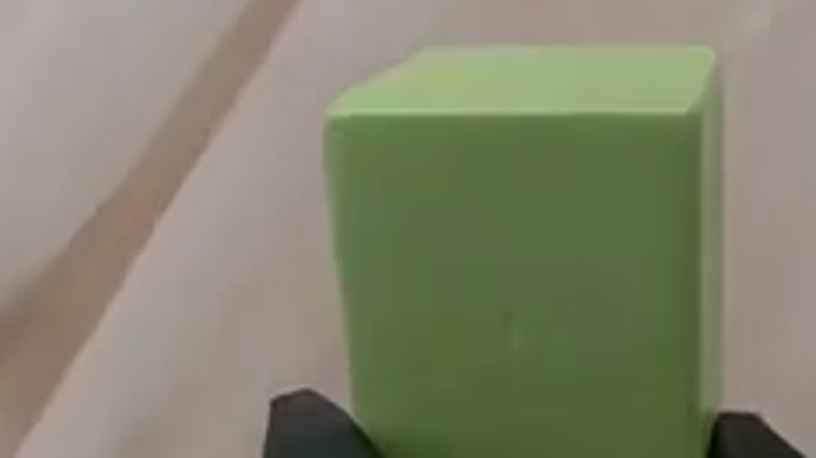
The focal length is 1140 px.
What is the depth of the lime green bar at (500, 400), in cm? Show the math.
Physical size ~ 3.0 cm
Edge pixels: (351, 400), (716, 400)
Size in the image = 716 - 351 = 365 px
Depth = focal length * physical size / size in the image = 1140 * 3.0 / 365 = 9.4 cm
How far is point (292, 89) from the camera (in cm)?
23.3
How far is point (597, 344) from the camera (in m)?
0.089
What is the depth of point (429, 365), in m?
0.091
